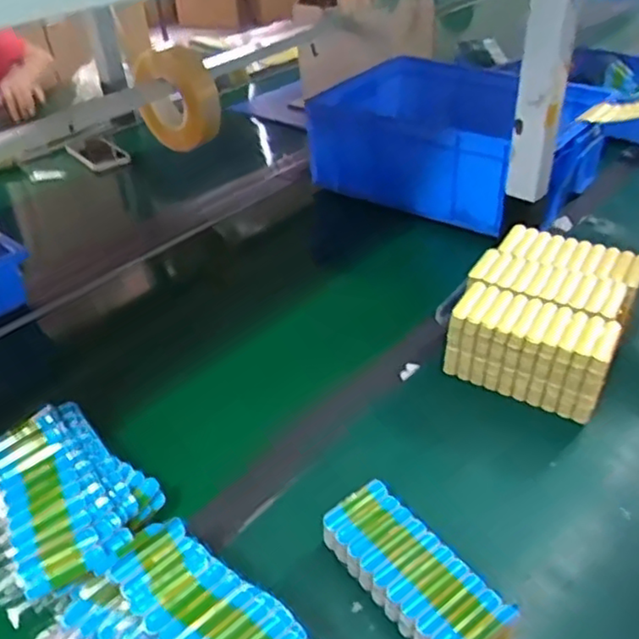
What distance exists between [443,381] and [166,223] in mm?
1023

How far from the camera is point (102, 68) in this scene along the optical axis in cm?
133.1

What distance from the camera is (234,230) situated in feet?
3.738

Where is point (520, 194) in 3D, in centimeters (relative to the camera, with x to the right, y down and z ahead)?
(25.8, -16.1, 83.0)

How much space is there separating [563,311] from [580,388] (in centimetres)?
8.4

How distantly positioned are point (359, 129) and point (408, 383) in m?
0.479

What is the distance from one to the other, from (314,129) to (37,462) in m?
0.708

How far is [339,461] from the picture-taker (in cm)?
69.5

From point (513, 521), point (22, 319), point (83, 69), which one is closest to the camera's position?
point (513, 521)

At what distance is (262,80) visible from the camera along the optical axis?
1.577 meters

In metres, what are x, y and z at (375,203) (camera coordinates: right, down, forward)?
(0.091, -0.188, 1.046)

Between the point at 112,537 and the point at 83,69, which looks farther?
the point at 83,69

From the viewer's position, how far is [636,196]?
1112 millimetres

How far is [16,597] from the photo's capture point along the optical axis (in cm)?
49.1

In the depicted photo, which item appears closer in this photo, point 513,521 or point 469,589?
point 469,589

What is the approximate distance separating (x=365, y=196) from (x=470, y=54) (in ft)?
2.831

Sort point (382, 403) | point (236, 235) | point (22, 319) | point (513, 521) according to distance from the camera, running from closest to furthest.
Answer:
point (513, 521) < point (382, 403) < point (22, 319) < point (236, 235)

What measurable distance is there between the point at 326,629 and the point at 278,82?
1.326 metres

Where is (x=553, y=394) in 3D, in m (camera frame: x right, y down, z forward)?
(0.238, 0.077, 0.656)

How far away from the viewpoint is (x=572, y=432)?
0.656 m

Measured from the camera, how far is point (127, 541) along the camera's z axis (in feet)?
1.664

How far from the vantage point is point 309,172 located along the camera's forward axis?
1.100 m

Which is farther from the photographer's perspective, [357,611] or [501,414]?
[501,414]
